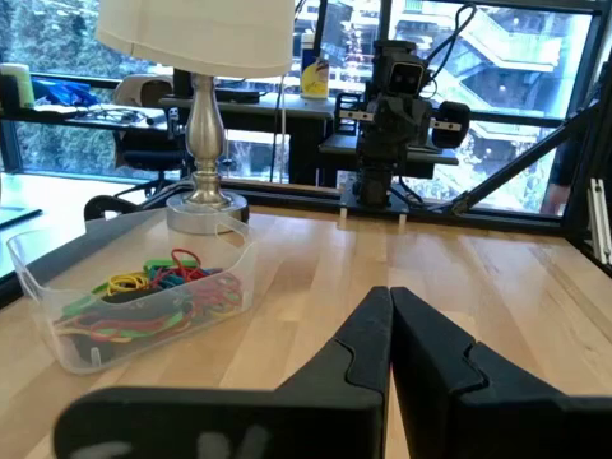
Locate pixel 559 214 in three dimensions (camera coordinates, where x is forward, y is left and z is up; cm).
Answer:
(77.0, -49.6, 2.9)

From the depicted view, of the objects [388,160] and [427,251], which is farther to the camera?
[388,160]

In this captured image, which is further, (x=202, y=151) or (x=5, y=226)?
(x=5, y=226)

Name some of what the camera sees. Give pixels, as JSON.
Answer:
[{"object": "rubber bands", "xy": [157, 283]}]

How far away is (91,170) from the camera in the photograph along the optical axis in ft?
11.83

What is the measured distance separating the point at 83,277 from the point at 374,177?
0.47 metres

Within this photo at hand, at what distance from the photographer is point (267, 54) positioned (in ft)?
1.77

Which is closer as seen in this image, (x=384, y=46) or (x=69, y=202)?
(x=384, y=46)

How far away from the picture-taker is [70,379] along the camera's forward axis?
0.34 meters

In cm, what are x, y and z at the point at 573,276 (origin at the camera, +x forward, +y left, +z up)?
(56.1, -38.4, -6.7)

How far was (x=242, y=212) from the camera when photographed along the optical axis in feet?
2.23

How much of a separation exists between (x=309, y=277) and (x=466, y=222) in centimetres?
36.5

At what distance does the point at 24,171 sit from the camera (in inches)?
144.86

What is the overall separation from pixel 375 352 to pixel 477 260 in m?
0.58

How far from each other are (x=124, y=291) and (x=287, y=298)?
170mm

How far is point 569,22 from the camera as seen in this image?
8.301 ft

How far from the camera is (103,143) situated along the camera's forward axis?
3508 mm

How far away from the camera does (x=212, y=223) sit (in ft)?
2.07
